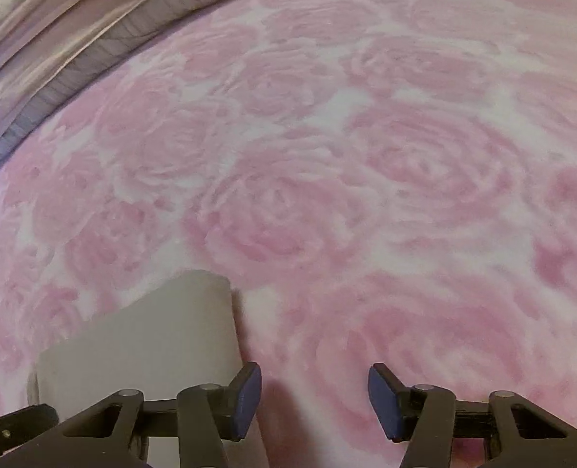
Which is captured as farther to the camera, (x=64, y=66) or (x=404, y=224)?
(x=64, y=66)

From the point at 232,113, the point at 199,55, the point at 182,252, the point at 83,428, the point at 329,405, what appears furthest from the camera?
the point at 199,55

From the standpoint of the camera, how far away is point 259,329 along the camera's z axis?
0.634 ft

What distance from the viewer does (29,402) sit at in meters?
0.20

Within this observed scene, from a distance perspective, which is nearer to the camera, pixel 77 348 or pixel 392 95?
pixel 77 348

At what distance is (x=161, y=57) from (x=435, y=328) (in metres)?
0.46

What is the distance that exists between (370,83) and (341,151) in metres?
0.08

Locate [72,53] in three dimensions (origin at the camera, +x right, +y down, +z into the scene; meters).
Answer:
(-0.320, -0.278, 0.428)

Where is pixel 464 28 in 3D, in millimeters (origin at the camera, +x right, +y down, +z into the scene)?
(169, -211, 293)

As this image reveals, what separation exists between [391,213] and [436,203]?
2.8 centimetres

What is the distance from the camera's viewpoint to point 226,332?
0.18 metres

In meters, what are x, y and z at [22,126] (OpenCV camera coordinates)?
(-0.434, -0.191, 0.464)

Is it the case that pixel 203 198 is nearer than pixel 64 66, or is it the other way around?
pixel 203 198

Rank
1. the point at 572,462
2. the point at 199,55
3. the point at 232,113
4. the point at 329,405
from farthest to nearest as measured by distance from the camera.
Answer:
the point at 199,55 > the point at 232,113 > the point at 329,405 > the point at 572,462

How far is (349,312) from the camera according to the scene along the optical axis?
183 mm

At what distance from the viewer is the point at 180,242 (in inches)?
9.83

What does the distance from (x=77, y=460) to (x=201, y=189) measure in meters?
0.23

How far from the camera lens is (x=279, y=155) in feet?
0.86

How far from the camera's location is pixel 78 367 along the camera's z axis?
18.7cm

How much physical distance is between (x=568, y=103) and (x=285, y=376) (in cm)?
28.5

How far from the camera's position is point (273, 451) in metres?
0.16

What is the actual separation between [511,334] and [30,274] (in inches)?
15.72

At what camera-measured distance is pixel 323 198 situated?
230 mm
